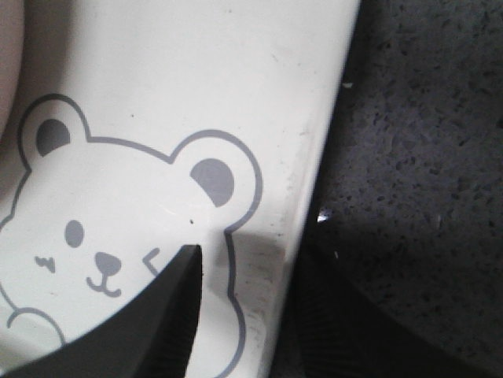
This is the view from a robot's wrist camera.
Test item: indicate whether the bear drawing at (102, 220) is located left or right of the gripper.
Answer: left
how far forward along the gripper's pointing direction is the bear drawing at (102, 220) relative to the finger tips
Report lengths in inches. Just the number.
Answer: 1.2
